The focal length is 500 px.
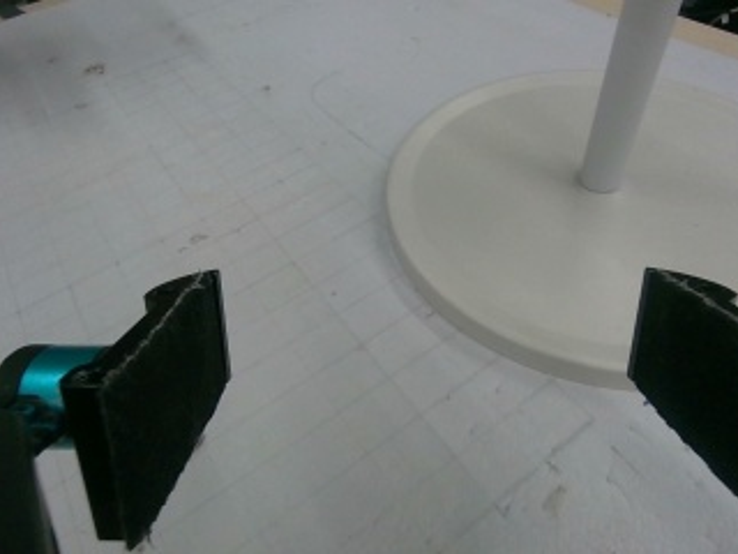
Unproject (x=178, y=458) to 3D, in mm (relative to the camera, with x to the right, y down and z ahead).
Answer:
(-30, 29, 80)

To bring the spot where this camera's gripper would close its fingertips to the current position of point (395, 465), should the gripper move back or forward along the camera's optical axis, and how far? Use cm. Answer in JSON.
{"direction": "forward", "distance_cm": 6.0}

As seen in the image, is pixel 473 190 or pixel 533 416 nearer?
pixel 533 416

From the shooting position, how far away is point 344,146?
11.61 inches

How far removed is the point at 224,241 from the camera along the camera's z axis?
10.02 inches

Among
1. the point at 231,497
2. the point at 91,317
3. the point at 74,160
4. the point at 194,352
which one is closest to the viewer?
the point at 194,352

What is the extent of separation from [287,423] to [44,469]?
90 millimetres

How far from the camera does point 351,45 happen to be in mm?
381

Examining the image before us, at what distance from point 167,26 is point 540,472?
1.512 ft

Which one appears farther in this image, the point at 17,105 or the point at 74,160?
the point at 17,105

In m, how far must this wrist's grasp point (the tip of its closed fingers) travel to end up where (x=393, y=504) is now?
0.09

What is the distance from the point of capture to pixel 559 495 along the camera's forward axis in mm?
160

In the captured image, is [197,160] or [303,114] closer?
[197,160]

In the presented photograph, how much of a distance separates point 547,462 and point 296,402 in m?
0.09

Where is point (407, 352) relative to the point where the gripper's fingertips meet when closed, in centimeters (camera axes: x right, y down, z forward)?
(0.5, 2.3, 8.8)

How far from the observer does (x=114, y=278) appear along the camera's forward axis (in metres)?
0.24

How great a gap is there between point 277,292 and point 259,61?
232 millimetres

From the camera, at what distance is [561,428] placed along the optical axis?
17.5 cm

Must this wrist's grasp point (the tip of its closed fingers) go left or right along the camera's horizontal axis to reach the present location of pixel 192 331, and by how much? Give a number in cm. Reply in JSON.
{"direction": "left", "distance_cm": 4.1}

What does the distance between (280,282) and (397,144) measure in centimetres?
11.5

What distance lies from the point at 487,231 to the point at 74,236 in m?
0.21

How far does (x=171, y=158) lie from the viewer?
308 mm

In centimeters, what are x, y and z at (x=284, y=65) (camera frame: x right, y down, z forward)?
(-6.2, -15.6, 37.1)

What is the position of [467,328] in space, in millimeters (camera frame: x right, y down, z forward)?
(39, 21, 200)

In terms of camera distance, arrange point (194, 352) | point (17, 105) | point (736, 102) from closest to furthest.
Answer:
point (194, 352) < point (736, 102) < point (17, 105)

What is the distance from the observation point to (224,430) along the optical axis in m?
0.19

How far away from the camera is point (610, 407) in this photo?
178mm
